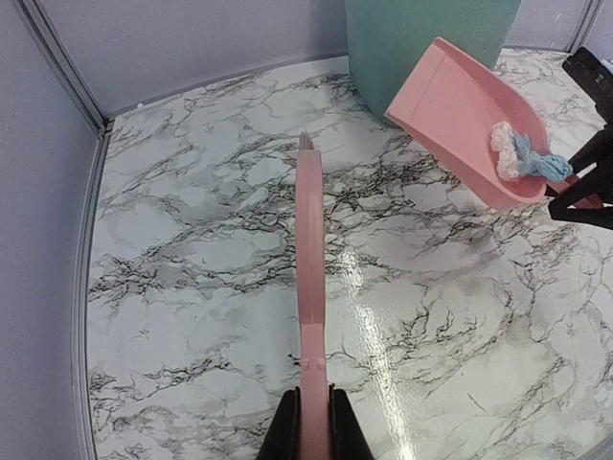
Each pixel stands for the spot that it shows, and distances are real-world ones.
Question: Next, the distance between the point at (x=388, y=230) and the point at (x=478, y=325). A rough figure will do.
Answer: 15 cm

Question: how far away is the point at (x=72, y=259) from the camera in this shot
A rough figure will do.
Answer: Looks like 40 cm.

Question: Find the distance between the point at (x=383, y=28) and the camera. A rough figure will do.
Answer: That's 31 cm.

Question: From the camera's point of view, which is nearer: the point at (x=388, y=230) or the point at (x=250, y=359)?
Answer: That's the point at (x=250, y=359).

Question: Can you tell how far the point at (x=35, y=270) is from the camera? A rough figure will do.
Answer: Its depth is about 32 cm.

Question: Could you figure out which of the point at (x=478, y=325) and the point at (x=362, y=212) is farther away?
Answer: It's the point at (x=362, y=212).

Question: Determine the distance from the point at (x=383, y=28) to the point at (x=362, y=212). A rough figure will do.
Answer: Around 22 cm.

